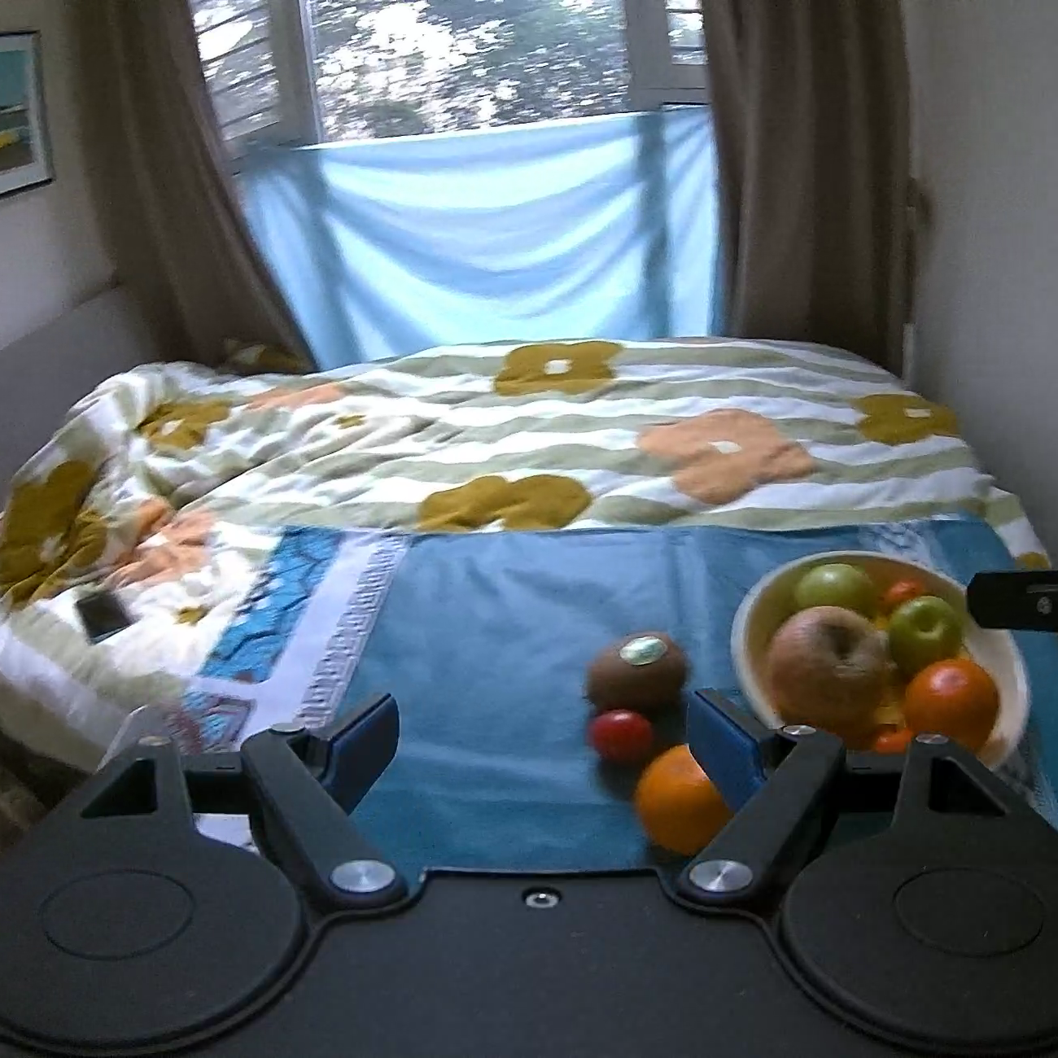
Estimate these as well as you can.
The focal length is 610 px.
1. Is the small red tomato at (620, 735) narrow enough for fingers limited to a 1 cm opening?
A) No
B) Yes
A)
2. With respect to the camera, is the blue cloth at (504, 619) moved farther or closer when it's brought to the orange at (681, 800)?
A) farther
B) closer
B)
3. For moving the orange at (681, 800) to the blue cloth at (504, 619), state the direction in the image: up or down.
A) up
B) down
A)
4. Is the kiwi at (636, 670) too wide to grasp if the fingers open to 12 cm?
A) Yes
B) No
B)
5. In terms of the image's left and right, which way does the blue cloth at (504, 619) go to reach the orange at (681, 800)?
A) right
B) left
A)
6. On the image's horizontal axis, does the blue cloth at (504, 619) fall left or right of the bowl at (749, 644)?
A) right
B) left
B)
